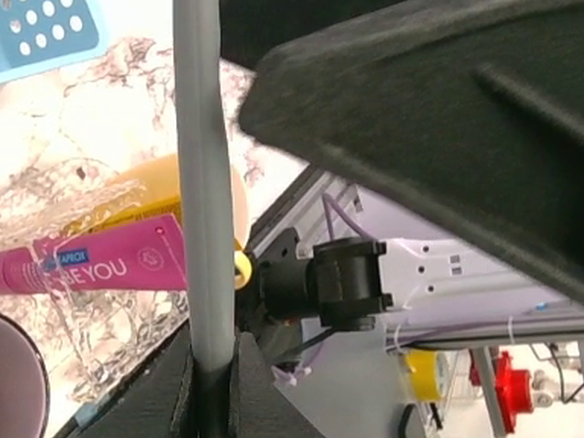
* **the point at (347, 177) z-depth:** 9.6 centimeters.
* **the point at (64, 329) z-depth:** 39.1 centimeters.
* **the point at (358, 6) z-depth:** 12.3 centimeters.
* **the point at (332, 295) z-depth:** 56.4 centimeters.
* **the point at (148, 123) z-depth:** 52.2 centimeters.
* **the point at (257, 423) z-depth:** 8.5 centimeters.
